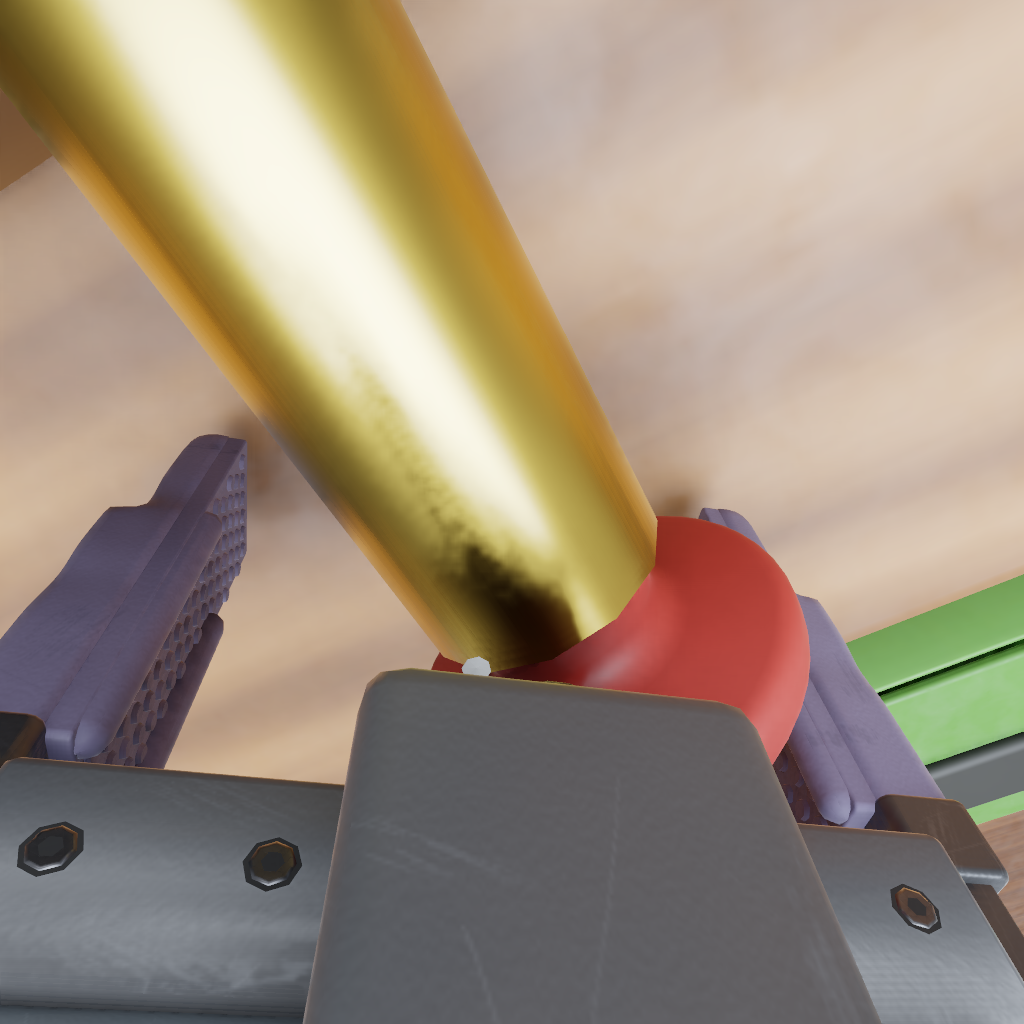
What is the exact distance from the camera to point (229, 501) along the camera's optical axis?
0.444 ft

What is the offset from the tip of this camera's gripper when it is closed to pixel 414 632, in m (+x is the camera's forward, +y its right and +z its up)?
(0.030, -0.017, -0.027)

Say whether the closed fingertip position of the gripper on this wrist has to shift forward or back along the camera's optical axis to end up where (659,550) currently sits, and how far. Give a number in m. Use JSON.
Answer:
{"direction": "back", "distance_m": 0.061}

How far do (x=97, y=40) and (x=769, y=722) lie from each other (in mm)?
78

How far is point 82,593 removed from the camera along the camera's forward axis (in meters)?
0.10

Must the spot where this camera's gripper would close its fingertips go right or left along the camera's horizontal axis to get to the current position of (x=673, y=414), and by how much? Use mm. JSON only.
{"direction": "right", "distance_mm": 44}

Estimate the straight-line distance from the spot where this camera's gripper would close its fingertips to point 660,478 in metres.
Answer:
0.04

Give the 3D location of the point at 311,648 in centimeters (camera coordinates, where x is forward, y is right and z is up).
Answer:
(18.9, -5.2, -3.5)

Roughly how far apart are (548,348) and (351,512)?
24mm

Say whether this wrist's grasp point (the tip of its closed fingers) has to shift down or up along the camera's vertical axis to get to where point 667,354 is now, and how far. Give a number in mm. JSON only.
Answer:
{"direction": "up", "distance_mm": 36}

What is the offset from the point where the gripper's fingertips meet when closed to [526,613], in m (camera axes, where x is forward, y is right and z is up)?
(-0.087, 0.010, -0.006)

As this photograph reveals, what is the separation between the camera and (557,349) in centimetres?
6.8

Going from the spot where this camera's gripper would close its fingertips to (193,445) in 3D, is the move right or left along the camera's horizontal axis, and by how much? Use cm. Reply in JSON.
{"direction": "left", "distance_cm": 5.2}

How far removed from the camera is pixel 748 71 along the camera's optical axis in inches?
4.96

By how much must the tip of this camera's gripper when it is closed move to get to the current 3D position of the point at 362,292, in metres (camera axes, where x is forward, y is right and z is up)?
(-0.103, -0.003, 0.020)

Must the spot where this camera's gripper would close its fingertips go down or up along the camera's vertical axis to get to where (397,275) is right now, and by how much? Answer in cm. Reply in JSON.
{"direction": "up", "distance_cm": 2.2}

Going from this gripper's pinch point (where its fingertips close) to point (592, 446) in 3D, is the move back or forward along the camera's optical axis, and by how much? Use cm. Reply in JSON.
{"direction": "back", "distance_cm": 8.8}

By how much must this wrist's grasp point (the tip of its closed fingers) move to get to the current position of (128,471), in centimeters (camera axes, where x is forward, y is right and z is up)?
(0.2, -7.6, 1.3)

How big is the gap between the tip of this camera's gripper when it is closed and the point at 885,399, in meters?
0.09
